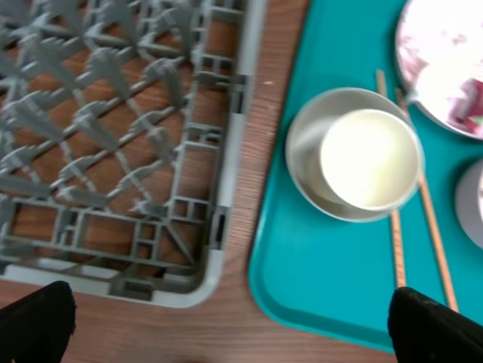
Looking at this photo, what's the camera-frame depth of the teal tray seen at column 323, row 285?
About 0.318m from the camera.
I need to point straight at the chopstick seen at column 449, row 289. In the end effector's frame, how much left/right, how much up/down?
To center the chopstick seen at column 449, row 289 on the tool axis, the gripper moves 0.214m to the right and 0.163m down.
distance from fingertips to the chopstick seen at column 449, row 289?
0.319m from the fingertips.
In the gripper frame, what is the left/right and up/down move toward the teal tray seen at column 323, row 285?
Move the gripper 0.089m to the right and 0.156m down.
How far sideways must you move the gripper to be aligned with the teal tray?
It's 0.089m to the right.
